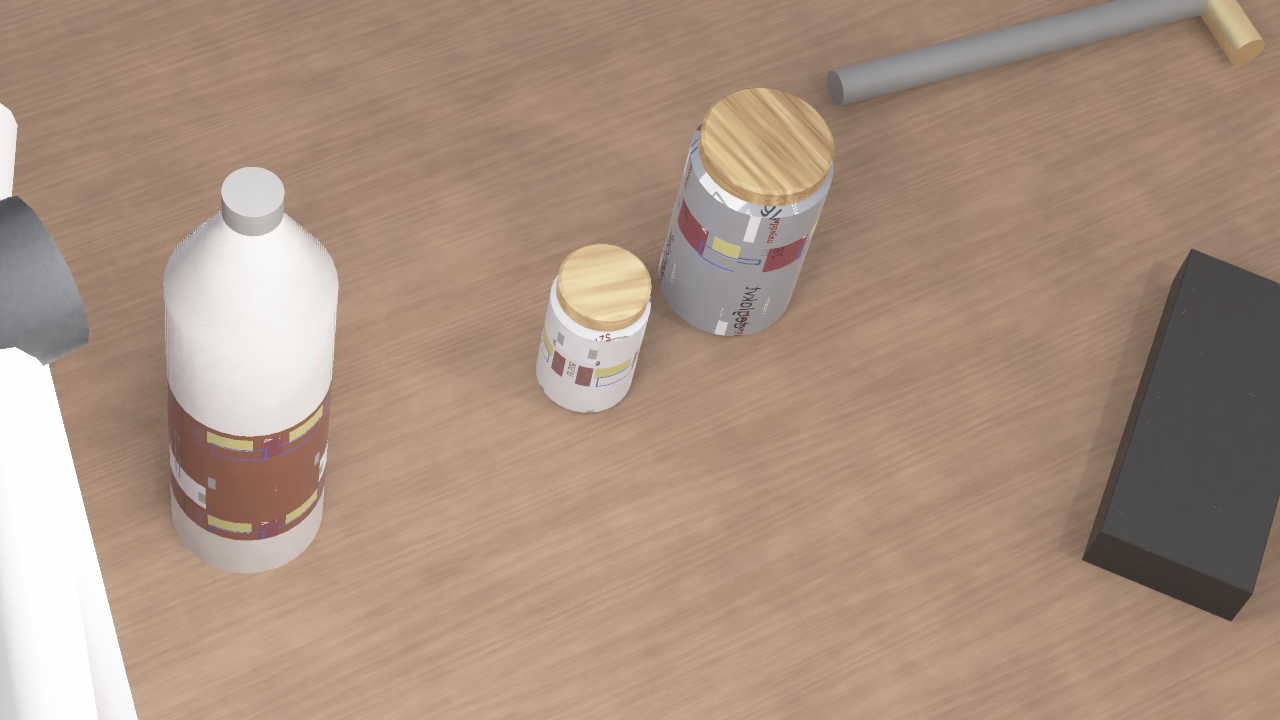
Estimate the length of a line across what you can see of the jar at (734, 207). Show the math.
True span ≈ 8.4 cm
Edges: (679, 189), (812, 234)
Span in pixels = √((812 - 679)² + (234 - 189)²) = 140 px
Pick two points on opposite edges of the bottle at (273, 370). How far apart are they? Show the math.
True span ≈ 8.5 cm
Edges: (166, 370), (332, 370)
Span in pixels = 332 - 166 = 166 px
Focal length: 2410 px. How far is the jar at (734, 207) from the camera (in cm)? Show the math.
Distance from the camera = focal length × true span / span in pixels = 2410 × 8.4 / 140 = 144.6 cm
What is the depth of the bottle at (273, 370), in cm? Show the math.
Distance from the camera = focal length × true span / span in pixels = 2410 × 8.5 / 166 = 123.4 cm
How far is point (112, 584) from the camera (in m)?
1.377
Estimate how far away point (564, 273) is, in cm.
141.0
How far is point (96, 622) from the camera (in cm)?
96.1
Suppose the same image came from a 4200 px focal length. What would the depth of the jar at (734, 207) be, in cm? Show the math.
Distance from the camera = focal length × true span / span in pixels = 4200 × 8.4 / 140 = 252.0 cm
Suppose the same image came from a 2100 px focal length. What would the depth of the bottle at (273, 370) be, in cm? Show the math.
Distance from the camera = focal length × true span / span in pixels = 2100 × 8.5 / 166 = 107.5 cm
